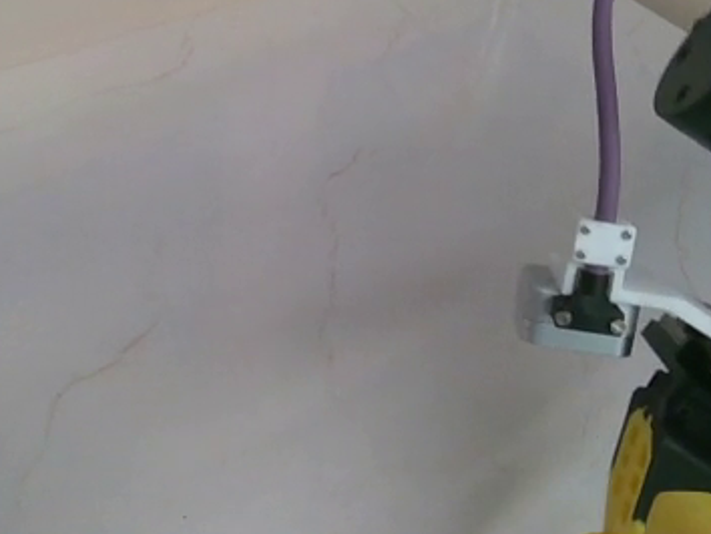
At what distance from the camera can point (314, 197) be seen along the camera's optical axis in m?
0.565

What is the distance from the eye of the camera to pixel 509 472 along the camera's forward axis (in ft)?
1.477

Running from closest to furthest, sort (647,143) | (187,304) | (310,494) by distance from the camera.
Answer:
(310,494) → (187,304) → (647,143)

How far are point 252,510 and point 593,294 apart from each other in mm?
216

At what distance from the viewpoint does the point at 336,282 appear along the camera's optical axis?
51.8 cm

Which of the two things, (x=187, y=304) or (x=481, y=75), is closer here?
(x=187, y=304)

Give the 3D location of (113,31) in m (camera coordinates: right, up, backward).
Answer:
(-0.203, 0.198, -0.643)

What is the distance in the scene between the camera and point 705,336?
302mm

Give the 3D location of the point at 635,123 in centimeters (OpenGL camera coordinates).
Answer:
(23.9, 12.4, -69.4)

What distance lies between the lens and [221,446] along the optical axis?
0.427 m

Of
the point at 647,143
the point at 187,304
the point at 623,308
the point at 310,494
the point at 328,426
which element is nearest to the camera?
the point at 623,308

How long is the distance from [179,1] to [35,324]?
0.343 meters

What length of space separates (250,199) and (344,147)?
0.096 metres

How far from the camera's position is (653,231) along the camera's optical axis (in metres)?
0.606

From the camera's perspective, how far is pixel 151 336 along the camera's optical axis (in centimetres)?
46.5

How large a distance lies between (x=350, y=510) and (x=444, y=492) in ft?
0.176

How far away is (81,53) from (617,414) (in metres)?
0.484

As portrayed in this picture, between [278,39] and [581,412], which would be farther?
[278,39]

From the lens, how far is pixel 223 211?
0.540m

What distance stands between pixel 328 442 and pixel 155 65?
1.177 feet

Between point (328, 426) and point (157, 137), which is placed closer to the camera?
point (328, 426)

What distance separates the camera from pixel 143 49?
64.5cm

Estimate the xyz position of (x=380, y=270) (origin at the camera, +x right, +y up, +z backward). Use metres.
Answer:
(0.016, -0.002, -0.531)
